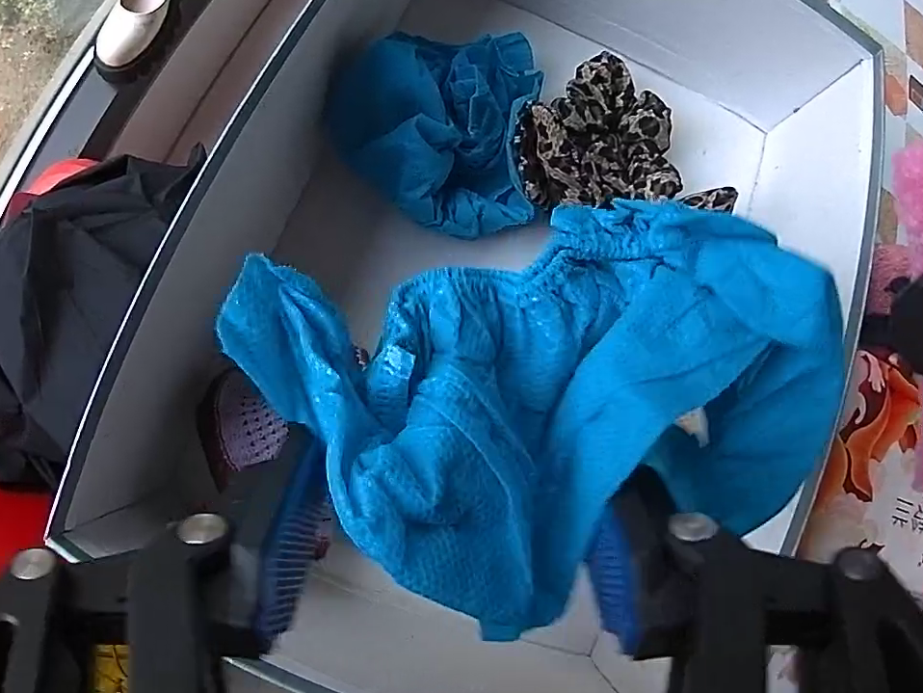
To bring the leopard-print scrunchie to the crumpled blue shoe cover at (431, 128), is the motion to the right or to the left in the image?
Left
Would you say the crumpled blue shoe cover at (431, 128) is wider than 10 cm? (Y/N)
N
